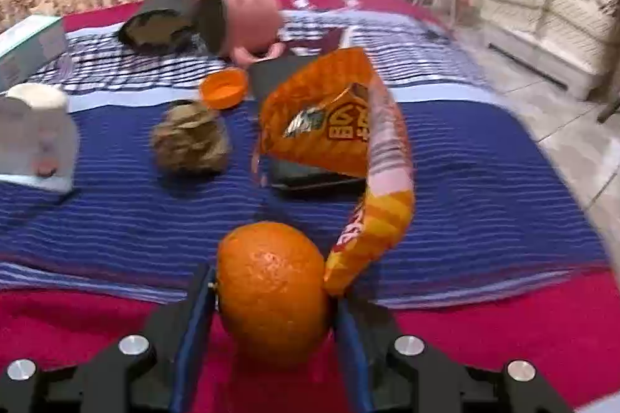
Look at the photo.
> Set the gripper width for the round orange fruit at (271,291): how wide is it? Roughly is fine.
My estimate is 3 centimetres.
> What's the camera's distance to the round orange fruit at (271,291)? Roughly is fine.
Estimated at 10 centimetres.
